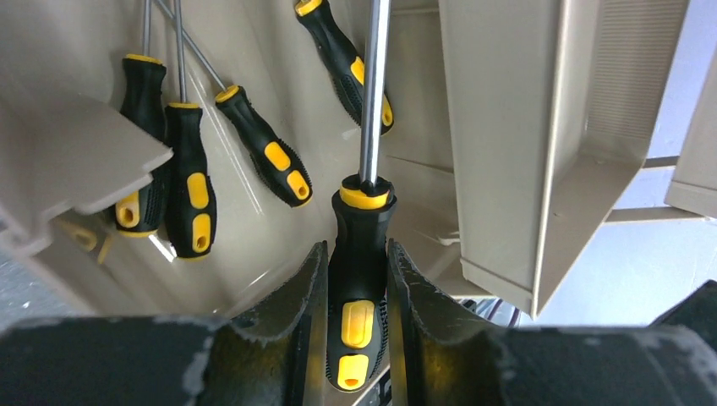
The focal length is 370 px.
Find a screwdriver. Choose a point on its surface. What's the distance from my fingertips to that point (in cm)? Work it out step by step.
Where the fingertips would meet: pixel (359, 249), depth ≈ 14.9 cm
Screwdriver: pixel (363, 199), depth ≈ 12.1 cm
Forward = object depth - fingertip depth = 12.1 - 14.9 = -2.8 cm
Right of the fingertips ≈ 0.2 cm
Down from the fingertips ≈ -2.0 cm
Straight-line distance = √(forward² + right² + down²) = √((-2.8)² + 0.2² + (-2.0)²) = 3.4 cm
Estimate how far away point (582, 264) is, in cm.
62.4
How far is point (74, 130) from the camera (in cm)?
13.7
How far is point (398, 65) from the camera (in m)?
0.24
